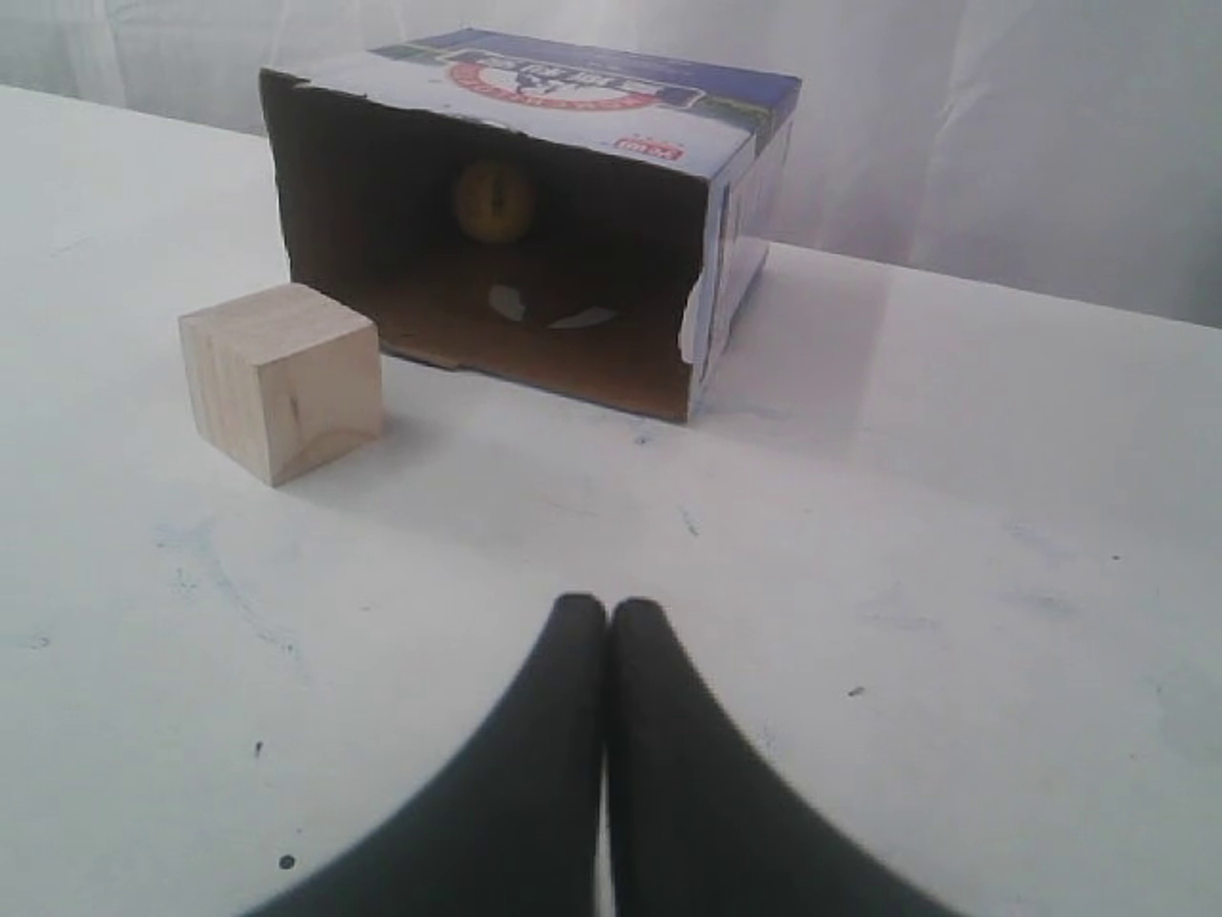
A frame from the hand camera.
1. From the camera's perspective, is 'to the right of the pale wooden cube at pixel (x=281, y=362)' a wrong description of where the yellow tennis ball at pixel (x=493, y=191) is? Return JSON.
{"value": "no"}
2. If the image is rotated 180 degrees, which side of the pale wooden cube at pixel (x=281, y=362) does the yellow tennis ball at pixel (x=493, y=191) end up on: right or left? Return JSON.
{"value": "left"}
